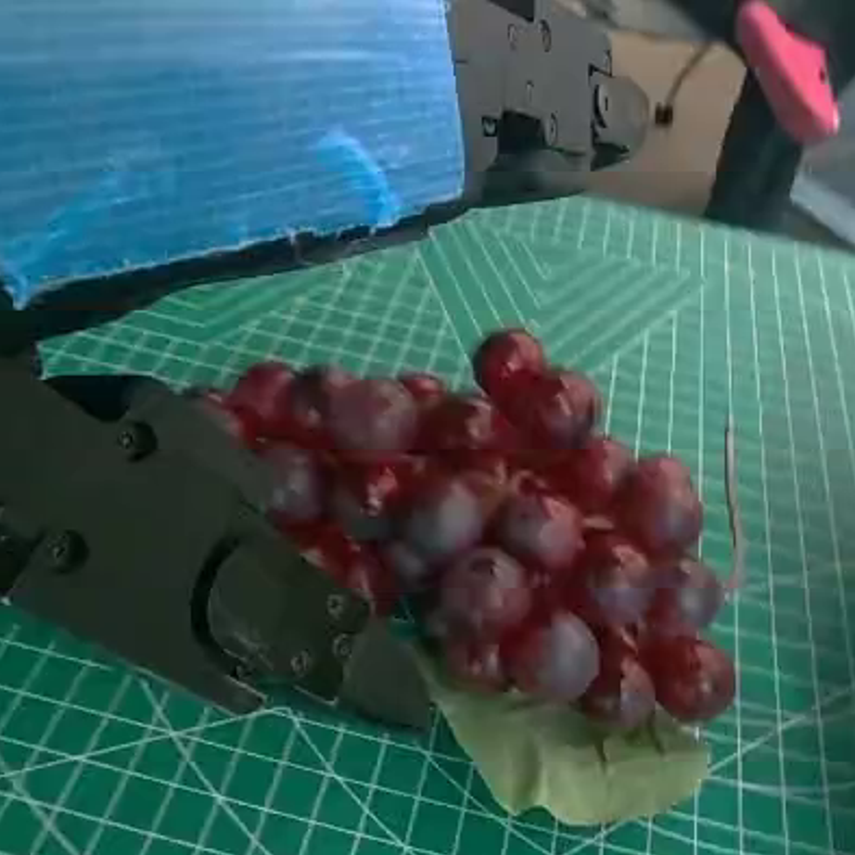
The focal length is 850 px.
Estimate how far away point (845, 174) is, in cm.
200.2
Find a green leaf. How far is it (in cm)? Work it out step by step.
Pixel: (537, 754)
Edge pixels: (454, 732), (694, 793)
Size in the image = √((694 - 454)² + (793 - 732)²) = 248 px
Actual size ≈ 5.3 cm
Distance from the camera = focal length × actual size / size in the image = 850 × 5.3 / 248 = 18.2 cm
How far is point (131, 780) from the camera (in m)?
0.179
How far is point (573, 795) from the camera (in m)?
0.176
